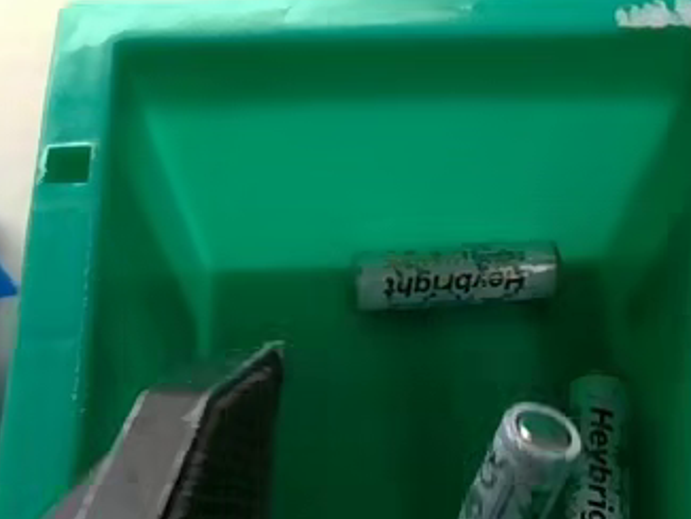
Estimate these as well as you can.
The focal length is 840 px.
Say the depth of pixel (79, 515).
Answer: 64 mm
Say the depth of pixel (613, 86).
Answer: 167 mm
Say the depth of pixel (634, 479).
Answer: 184 mm
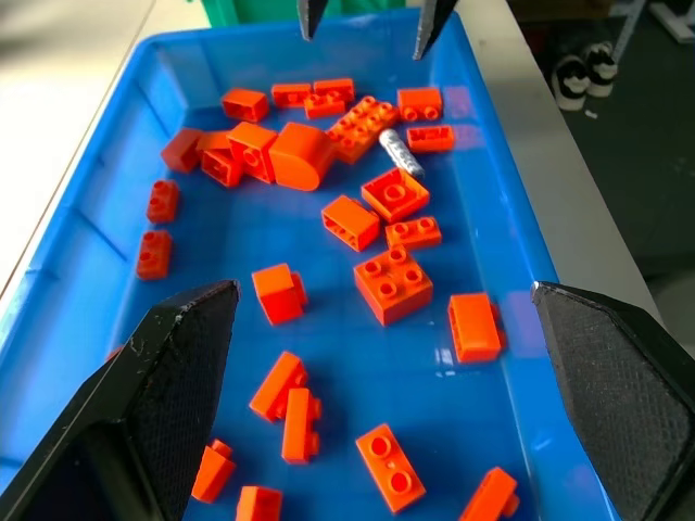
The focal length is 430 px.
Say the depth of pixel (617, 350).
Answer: 69 mm
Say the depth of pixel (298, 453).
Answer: 180 mm
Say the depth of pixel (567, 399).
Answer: 86 mm
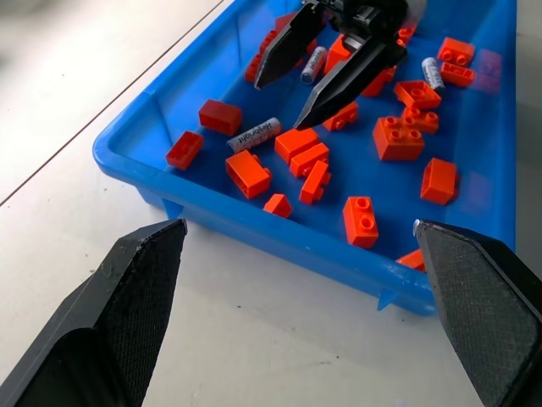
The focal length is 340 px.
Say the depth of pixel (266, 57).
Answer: 250 mm
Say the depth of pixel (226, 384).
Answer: 179 mm
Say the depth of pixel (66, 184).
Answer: 248 mm
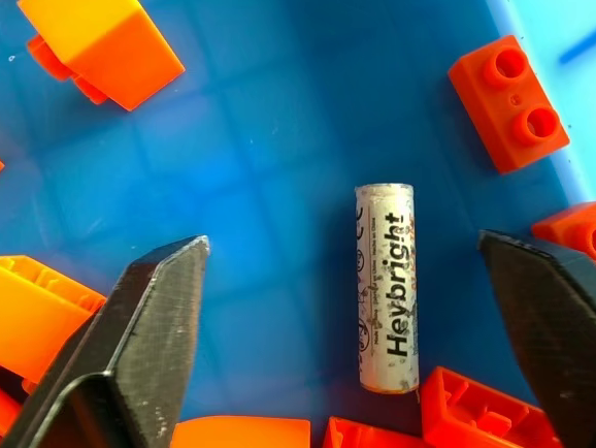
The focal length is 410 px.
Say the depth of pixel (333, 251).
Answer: 103 mm
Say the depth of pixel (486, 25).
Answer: 102 mm
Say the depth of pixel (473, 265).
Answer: 102 mm
